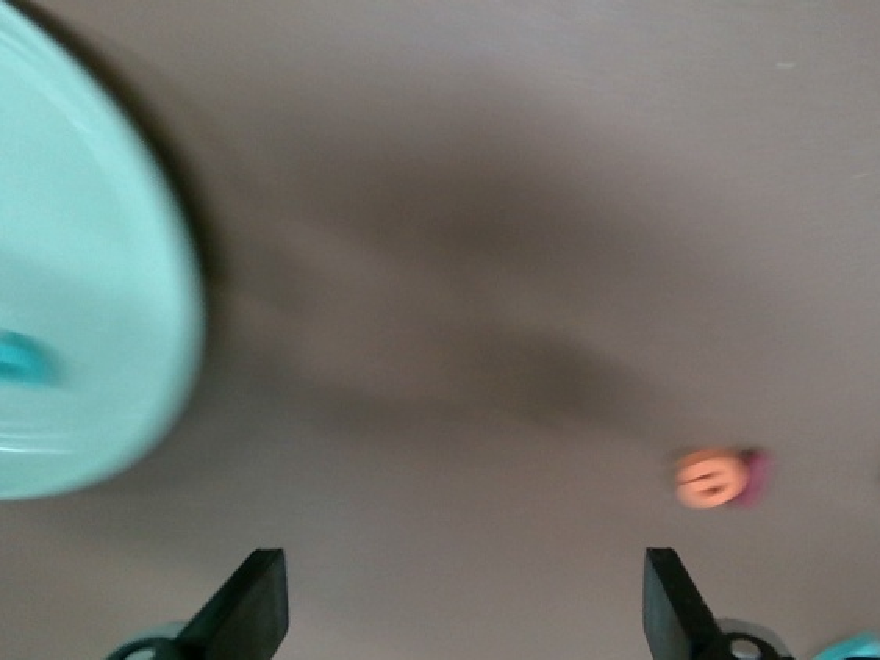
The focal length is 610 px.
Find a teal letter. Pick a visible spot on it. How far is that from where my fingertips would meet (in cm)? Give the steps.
Where the fingertips would meet: at (467, 561), depth ≈ 16.4 cm
Teal letter: at (24, 360), depth ≈ 23.3 cm
Forward = object depth − fingertip depth = 23.3 − 16.4 = 6.9 cm
Right of the fingertips ≈ -17.6 cm
Down from the fingertips ≈ -5.1 cm
Straight-line distance = √(forward² + right² + down²) = √(6.9² + (-17.6)² + (-5.1)²) = 19.6 cm
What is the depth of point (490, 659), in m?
0.31
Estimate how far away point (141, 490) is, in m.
0.27
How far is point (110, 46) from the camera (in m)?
0.19
